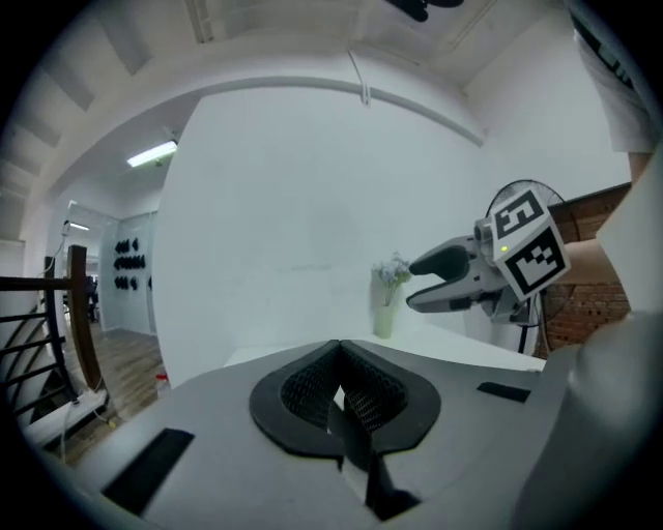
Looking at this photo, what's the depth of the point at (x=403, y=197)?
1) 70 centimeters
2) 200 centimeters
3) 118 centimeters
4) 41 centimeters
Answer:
1
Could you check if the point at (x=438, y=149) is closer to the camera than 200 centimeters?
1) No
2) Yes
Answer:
2
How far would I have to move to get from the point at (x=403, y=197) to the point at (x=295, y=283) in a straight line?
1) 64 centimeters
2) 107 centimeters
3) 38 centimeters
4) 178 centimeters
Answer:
1
